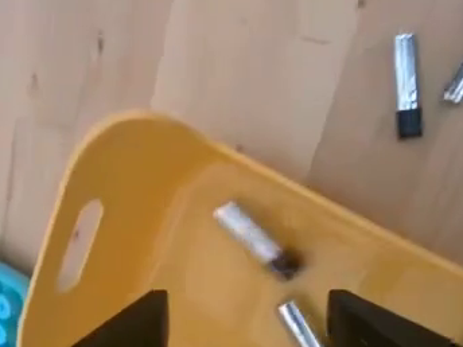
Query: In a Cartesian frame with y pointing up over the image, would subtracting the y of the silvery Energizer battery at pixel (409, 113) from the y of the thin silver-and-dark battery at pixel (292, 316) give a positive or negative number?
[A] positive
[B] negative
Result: B
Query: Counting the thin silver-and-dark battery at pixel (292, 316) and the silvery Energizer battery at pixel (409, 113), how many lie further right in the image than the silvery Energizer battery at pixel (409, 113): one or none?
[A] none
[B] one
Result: A
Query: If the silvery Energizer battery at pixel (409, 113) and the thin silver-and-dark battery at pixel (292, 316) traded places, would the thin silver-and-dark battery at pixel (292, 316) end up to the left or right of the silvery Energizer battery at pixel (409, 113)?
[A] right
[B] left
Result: A
